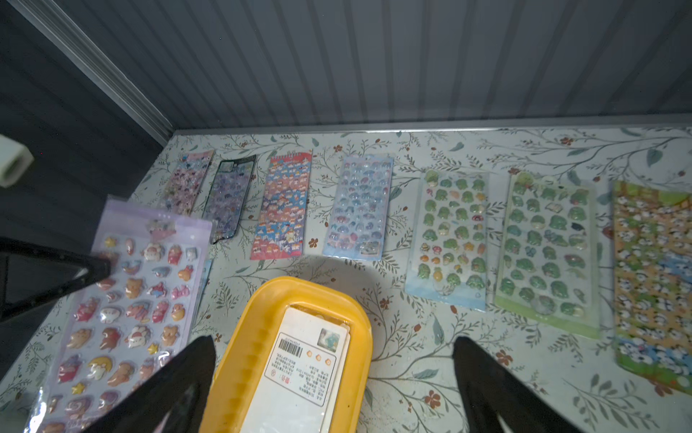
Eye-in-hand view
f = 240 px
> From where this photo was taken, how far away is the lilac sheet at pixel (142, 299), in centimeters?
23.1
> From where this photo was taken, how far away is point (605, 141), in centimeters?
36.3
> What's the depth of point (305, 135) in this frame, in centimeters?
53.8
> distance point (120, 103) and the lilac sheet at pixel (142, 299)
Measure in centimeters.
63.0
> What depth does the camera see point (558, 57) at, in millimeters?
341
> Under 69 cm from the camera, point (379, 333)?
yes
